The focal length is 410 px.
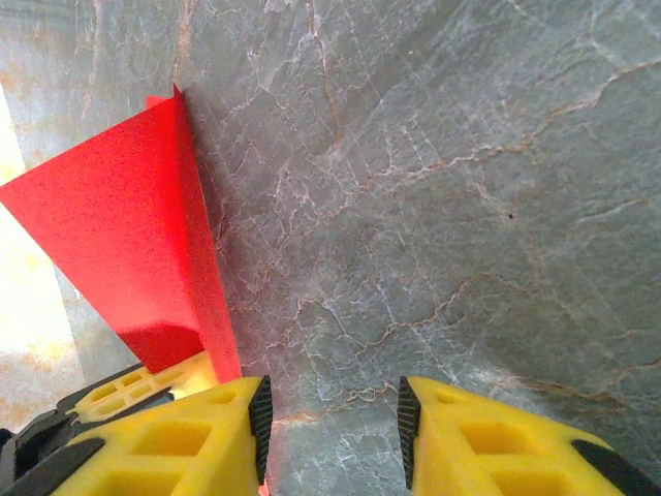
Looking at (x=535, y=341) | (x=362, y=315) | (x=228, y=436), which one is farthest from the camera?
(x=362, y=315)

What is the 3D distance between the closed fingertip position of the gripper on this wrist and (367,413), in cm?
5.0

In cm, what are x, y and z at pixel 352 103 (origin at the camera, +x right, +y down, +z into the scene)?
(0.5, -3.9, 11.3)

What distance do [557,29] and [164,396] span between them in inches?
6.87

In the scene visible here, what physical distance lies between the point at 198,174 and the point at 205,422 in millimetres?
139

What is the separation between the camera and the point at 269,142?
14.4 cm

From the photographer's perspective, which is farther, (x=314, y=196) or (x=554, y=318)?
(x=314, y=196)

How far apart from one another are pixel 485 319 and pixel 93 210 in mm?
161

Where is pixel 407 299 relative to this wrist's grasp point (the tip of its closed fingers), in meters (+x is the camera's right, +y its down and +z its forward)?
(0.020, -0.020, 0.020)

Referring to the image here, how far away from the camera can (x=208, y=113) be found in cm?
17.0

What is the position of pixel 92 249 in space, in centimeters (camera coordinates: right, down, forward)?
(-10.5, 0.2, 17.4)

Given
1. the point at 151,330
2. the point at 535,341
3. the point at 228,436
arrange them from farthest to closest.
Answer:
1. the point at 151,330
2. the point at 535,341
3. the point at 228,436

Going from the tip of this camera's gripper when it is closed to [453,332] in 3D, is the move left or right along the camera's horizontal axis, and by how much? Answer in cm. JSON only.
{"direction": "right", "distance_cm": 3.0}

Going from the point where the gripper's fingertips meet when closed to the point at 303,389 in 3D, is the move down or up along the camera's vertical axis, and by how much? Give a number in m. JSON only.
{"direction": "down", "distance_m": 0.023}

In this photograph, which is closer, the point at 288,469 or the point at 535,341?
the point at 535,341

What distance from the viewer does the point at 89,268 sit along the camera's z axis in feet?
0.576

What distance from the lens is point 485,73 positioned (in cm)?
8.5

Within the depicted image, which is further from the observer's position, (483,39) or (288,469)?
(288,469)

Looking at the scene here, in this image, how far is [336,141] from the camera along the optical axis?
12.0 centimetres

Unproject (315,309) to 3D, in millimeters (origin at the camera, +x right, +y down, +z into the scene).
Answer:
(-7, 23, 145)

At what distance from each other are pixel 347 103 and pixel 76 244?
0.443 ft

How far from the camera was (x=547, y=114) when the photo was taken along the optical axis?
0.255ft

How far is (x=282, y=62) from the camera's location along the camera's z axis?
0.425 feet

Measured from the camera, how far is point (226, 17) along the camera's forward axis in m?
0.146

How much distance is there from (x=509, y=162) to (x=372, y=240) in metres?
0.045

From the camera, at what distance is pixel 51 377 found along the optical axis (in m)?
0.609

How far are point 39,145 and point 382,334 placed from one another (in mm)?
505
